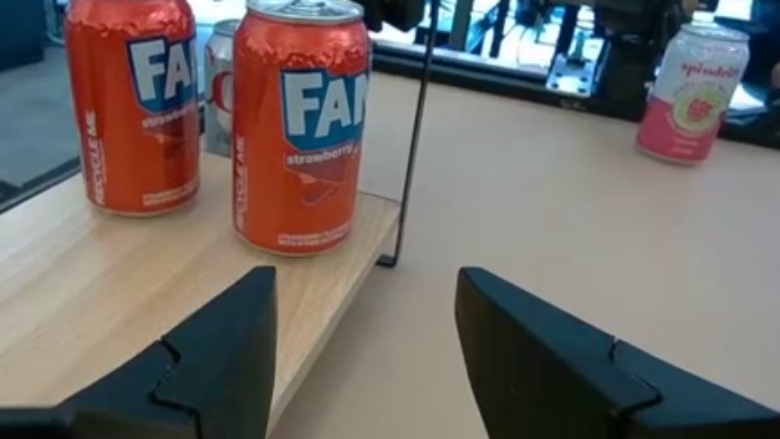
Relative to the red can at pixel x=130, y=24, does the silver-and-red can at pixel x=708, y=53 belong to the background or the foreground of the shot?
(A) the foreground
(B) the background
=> B
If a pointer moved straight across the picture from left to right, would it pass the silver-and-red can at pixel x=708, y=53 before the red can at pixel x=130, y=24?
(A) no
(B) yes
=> A
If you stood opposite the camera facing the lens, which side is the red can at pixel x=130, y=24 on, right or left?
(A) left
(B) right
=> B
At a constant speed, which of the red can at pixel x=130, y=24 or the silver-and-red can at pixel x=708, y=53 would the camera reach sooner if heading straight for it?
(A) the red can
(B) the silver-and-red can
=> A
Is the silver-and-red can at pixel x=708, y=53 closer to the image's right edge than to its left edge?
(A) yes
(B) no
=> A
